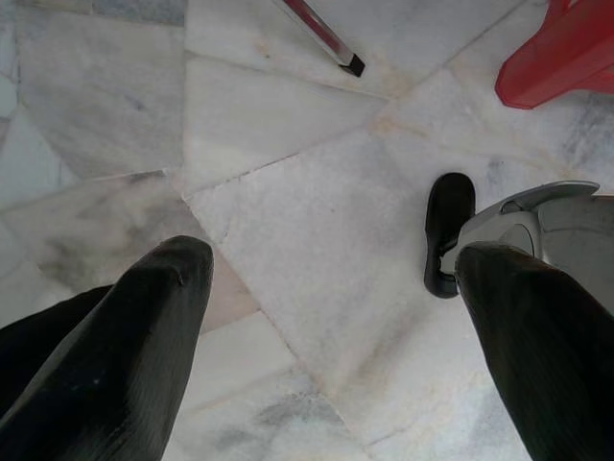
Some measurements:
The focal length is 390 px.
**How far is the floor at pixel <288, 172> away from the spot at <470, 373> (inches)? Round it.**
Looks like 18 inches.

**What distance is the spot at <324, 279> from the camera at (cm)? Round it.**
Depth: 65 centimetres.

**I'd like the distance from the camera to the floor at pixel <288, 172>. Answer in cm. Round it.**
I'd estimate 64 centimetres.

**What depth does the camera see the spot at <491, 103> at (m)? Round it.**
0.59 metres or so.

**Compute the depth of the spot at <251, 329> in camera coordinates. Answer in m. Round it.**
I'd say 0.67 metres.

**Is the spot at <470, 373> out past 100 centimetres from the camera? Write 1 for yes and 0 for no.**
0

